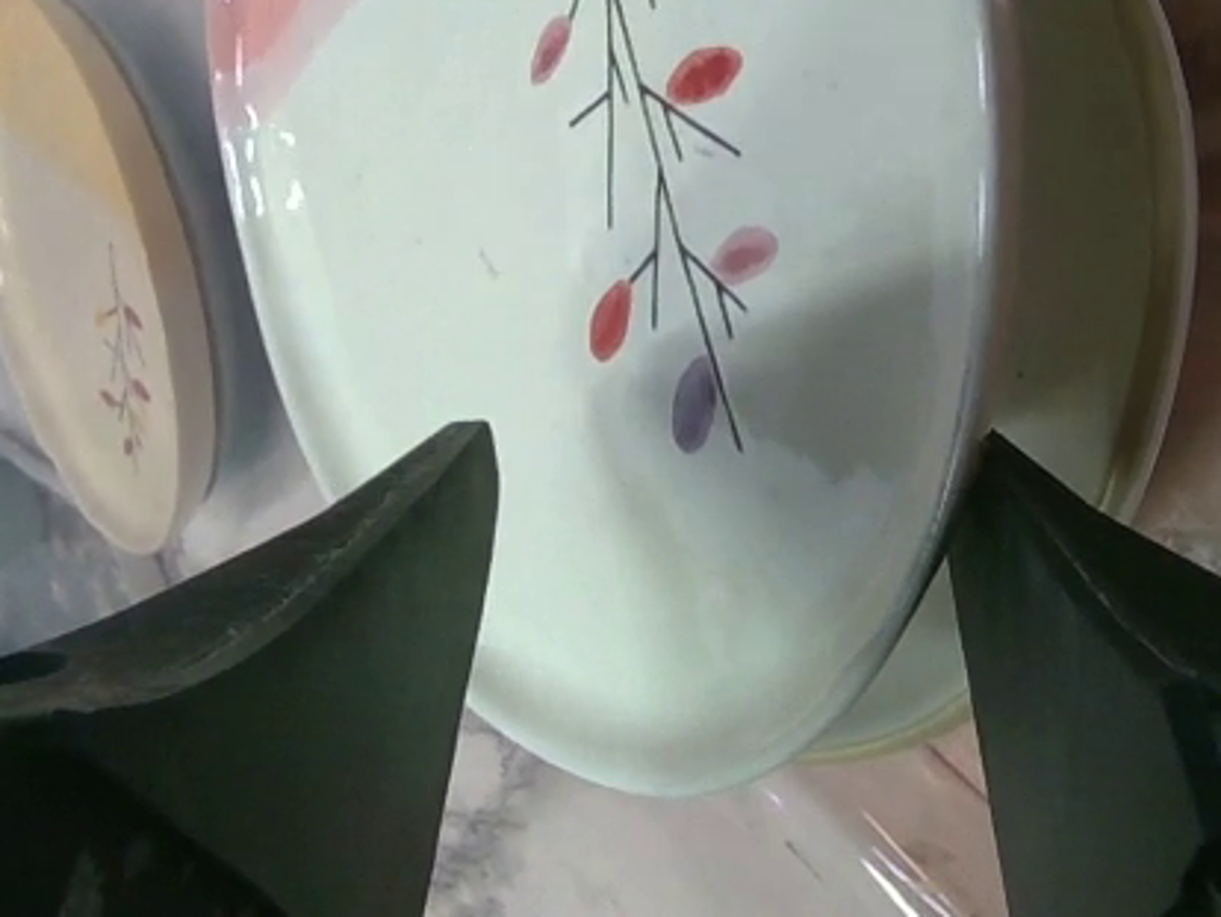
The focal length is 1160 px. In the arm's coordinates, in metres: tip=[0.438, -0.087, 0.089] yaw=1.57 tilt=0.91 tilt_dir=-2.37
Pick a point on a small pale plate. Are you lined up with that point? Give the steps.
Small pale plate: pixel (69, 204)
Spot straight below the gripper: (816, 407)
Gap right in the image ~ -0.340 m
Gap up in the image ~ -0.013 m, after correcting for the viewing angle (in raw pixels, the point is above the landing spot)
Image right, in the arm's axes = (cos(yaw), sin(yaw)) = (cos(1.57), sin(1.57)) = (0.001, 1.000)
Image up, in the arm's axes = (-sin(yaw), cos(yaw)) = (-1.000, 0.001)
Move = gap right * image right + gap up * image up = -0.340 * (0.001, 1.000) + (-0.013) * (-1.000, 0.001) = (0.013, -0.340) m
Goal = tip + move = (0.438, -0.087) + (0.013, -0.340) = (0.451, -0.427) m
Length of the move = sqrt(0.013**2 + (-0.340)**2) = 0.340 m
Lined up (within 0.02 m)? 0.340 >= 0.02, so no
